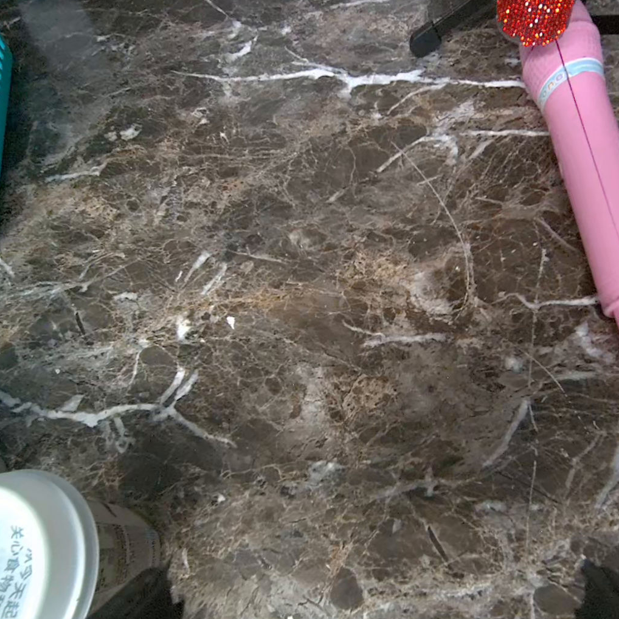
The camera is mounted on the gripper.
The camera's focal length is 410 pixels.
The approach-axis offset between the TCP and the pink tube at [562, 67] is 22.9 centimeters.
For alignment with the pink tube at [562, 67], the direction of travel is right.
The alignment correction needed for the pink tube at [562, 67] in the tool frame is 11.2 centimeters to the right and 12.0 centimeters up.
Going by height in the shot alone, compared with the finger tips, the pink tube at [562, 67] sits higher.
